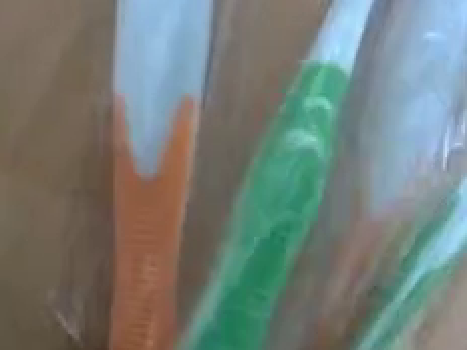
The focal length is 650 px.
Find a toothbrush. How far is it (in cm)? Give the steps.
Pixel: (149, 270)
Opposite edges: (113, 150), (191, 156)
Span in the image = sqrt((191 - 113)**2 + (156 - 150)**2) = 78 px
Physical span ~ 1.3 cm
Distance from the camera = focal length * physical span / span in the image = 650 * 1.3 / 78 = 10.8 cm
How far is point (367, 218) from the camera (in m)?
0.129
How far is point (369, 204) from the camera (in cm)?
12.8
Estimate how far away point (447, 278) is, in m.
0.143
